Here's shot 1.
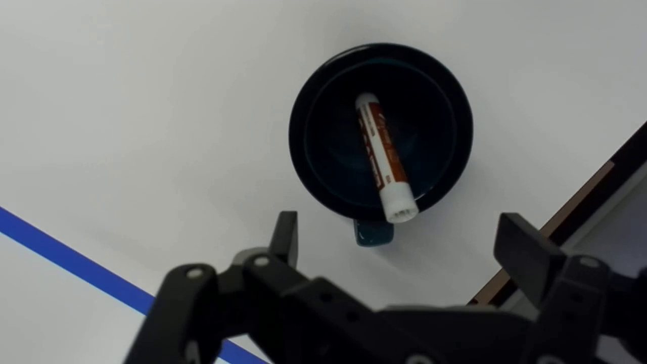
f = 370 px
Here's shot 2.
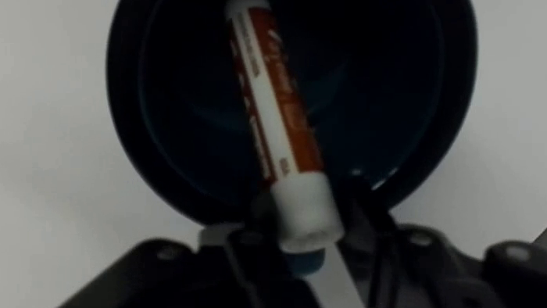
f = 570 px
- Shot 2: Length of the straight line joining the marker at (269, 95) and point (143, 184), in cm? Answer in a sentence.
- Point (143, 184) lies at a distance from the marker at (269, 95) of about 10.7 cm.
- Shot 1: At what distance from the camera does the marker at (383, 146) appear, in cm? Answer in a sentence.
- The z-distance from the camera to the marker at (383, 146) is 21.6 cm.
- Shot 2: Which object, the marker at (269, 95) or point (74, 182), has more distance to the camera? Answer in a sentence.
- Between point (74, 182) and the marker at (269, 95), the one that lies farther from the camera is point (74, 182).
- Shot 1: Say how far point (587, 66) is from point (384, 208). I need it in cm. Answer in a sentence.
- The vector from point (587, 66) to point (384, 208) has a length of 20.1 cm.
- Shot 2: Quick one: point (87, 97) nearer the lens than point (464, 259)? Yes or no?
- no
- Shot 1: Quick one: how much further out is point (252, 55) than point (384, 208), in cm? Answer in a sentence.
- Depth-wise, point (252, 55) exceeds point (384, 208) by 7.7 cm.
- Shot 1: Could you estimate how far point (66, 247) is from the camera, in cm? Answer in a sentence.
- Measured from the camera, point (66, 247) is 33.6 cm away.
